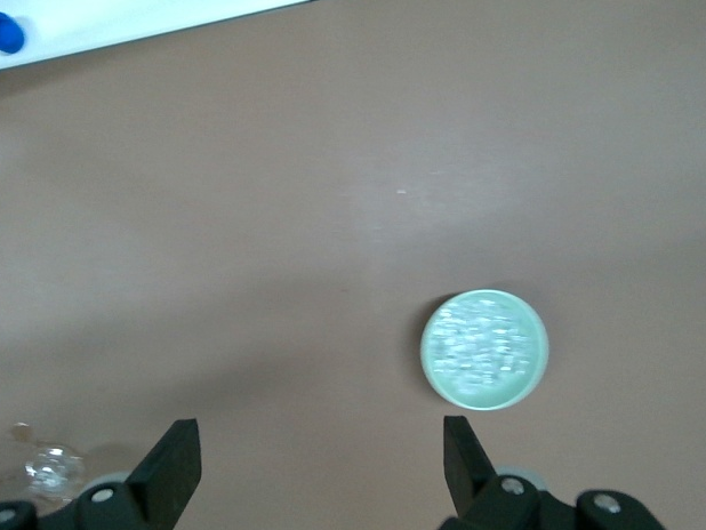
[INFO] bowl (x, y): x=484, y=350
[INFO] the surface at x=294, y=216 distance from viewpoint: 52.8 centimeters.
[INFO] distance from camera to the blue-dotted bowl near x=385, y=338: Not in frame.
